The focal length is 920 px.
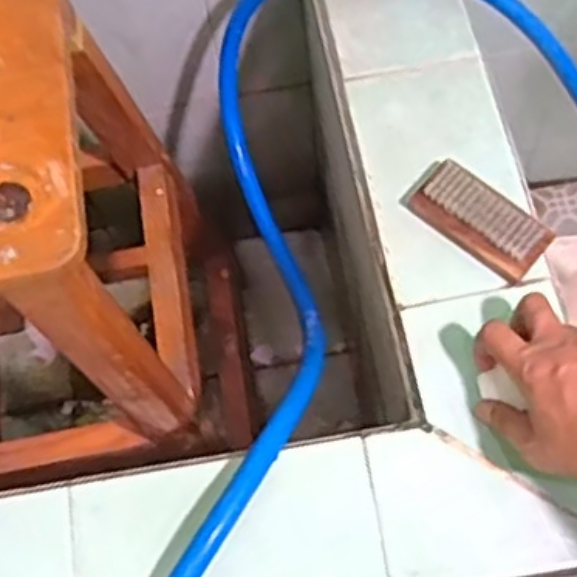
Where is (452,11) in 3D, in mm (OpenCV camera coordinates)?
(137, -231, 763)

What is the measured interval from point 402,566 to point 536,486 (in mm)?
103

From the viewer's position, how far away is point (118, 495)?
24.30 inches

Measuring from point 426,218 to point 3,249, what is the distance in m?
0.317

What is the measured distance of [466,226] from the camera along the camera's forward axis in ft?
2.167

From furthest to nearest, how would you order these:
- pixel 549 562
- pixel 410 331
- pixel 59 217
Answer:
1. pixel 410 331
2. pixel 549 562
3. pixel 59 217

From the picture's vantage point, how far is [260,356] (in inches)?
50.95

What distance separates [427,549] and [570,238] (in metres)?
0.793

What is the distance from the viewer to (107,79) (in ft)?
2.498

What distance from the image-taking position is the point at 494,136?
2.324ft

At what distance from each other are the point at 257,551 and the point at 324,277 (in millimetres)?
744

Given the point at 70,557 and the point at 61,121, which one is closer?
the point at 61,121

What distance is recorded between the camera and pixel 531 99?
1249 mm

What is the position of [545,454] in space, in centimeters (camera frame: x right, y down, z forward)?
(15.4, 9.9, 54.3)

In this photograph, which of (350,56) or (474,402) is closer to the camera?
(474,402)

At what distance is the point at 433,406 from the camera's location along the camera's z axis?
2.064ft

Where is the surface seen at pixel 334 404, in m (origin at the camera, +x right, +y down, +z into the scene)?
(0.067, 0.166, 1.309)

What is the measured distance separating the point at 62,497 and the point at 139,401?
111 mm

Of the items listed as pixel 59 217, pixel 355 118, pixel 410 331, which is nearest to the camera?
pixel 59 217

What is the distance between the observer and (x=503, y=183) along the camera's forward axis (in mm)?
697

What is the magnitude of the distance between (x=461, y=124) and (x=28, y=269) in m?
0.379

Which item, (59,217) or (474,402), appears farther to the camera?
(474,402)

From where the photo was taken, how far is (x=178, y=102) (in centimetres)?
102.2
